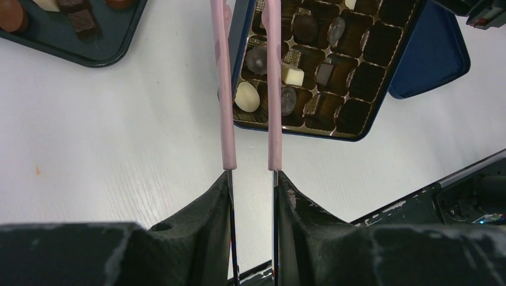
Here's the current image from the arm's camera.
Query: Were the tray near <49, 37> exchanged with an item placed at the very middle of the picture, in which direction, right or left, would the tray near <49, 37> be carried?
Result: right
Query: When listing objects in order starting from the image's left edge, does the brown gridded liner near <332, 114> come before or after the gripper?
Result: after
